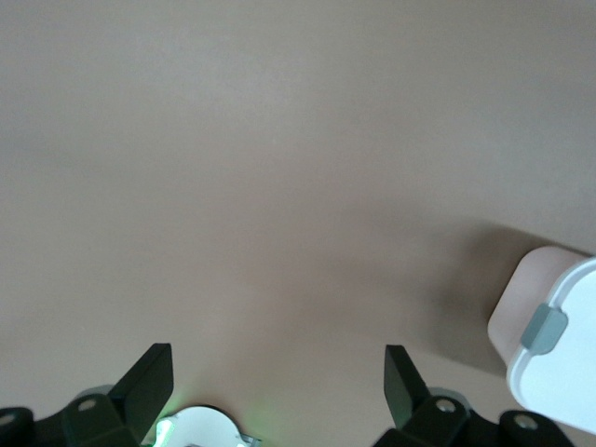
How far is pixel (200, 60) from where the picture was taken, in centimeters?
55.6 cm
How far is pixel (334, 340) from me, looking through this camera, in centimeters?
65.9 cm
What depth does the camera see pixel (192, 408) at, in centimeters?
70.0 cm
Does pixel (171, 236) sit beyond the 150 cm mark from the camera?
no
